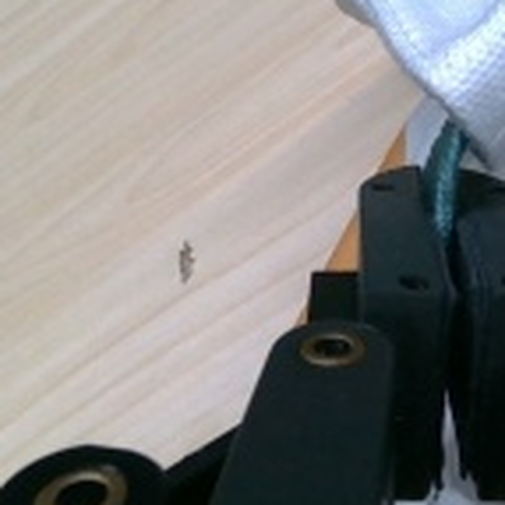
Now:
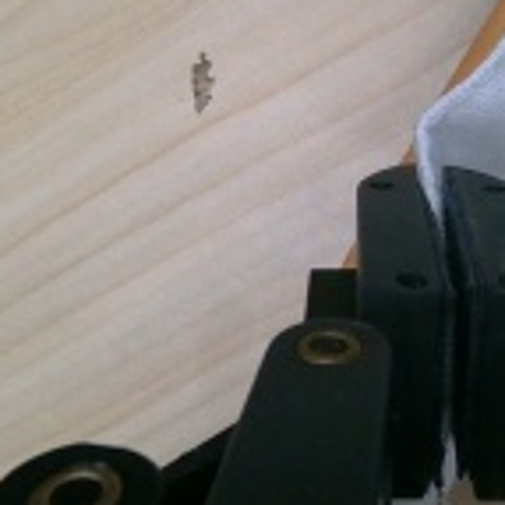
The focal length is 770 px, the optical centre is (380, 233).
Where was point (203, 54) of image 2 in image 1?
[186, 243]
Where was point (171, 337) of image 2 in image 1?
[165, 442]
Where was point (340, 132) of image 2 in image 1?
[280, 289]
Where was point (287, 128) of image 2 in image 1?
[245, 289]
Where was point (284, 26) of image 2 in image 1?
[241, 220]
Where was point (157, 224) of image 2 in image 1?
[155, 362]
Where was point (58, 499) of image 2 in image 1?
on the gripper
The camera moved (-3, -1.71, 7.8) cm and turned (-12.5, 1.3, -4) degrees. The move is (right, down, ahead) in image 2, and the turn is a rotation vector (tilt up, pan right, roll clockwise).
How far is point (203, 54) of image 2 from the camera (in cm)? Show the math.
Same point in image 1: (186, 243)
Lens distortion: small
With the camera's turn undone = (186, 243) rotated by (12.5, -1.3, 4) degrees = (168, 58)
Parallax in x = 168 - 203 = -35 px
Pixels from centre = 168 - 380 = -212 px
Depth = (focal length × move right - pixels from centre × move ahead) / parallax = (770 × (-3) - (-212) × 7.8) / (-35) = (-2310 - (-1653.6)) / (-35) = -656.4 / (-35) = 18.8 cm
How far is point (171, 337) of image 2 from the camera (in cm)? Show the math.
Same point in image 1: (165, 442)
Lens distortion: small
With the camera's turn undone = (165, 442) rotated by (12.5, -1.3, 4) degrees = (145, 255)
Parallax in y = 255 - 337 = -82 px
Pixels from centre = 255 - 233 = 22 px
Depth = (focal length × move down - pixels from centre × move ahead) / parallax = (770 × (-1.71) - 22 × 7.8) / (-82) = (-1316.7 - 171.6) / (-82) = -1488.3 / (-82) = 18.1 cm
